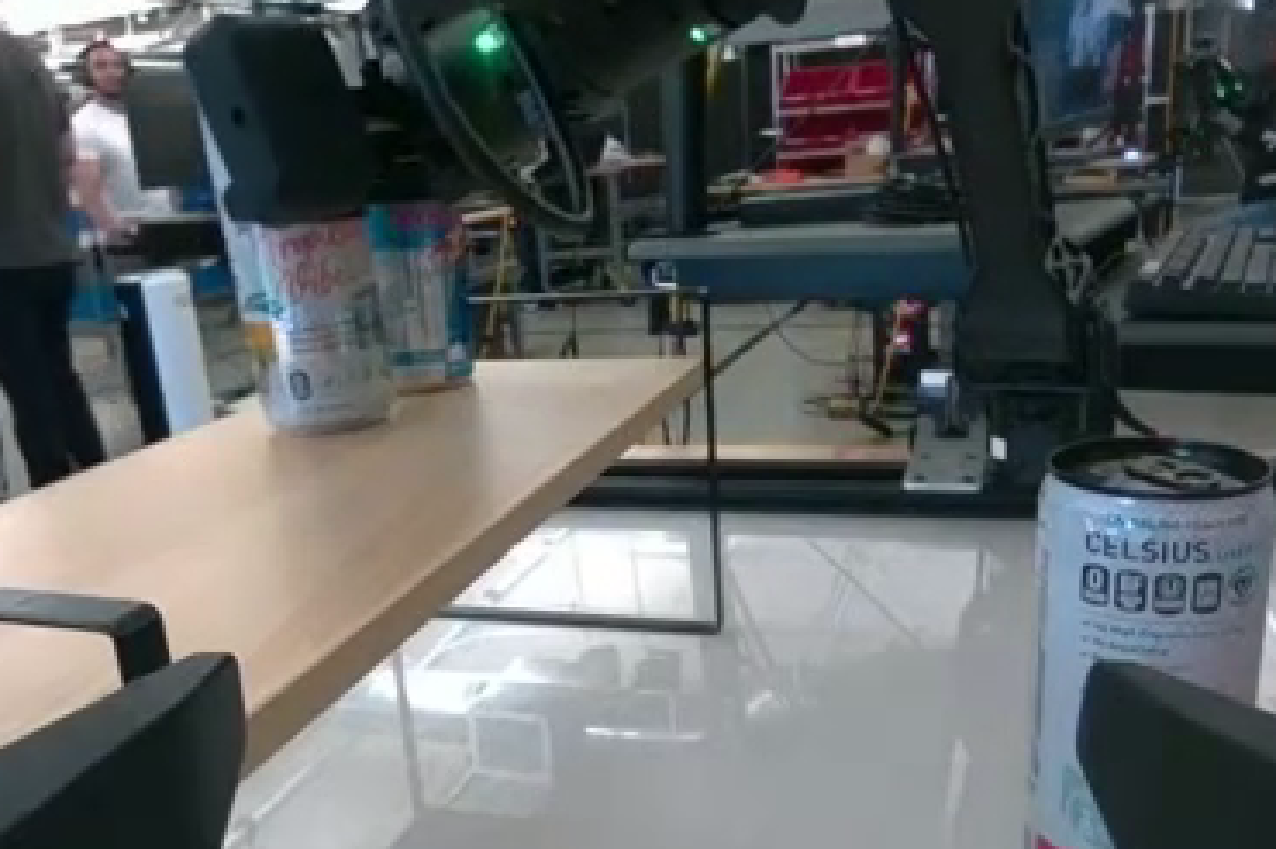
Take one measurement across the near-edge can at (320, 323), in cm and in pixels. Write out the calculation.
Physical size ≈ 5.4 cm
Opposite edges: (245, 335), (378, 315)
Size in the image = √((378 - 245)² + (335 - 315)²) = 134 px
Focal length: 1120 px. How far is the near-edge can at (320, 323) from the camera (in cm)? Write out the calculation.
Depth = focal length · physical size / size in the image = 1120 · 5.4 / 134 = 45.1 cm
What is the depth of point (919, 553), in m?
0.676
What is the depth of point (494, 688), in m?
0.569
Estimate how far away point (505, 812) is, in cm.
46.1
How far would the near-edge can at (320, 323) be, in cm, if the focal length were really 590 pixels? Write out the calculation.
Depth = focal length · physical size / size in the image = 590 · 5.4 / 134 = 23.8 cm
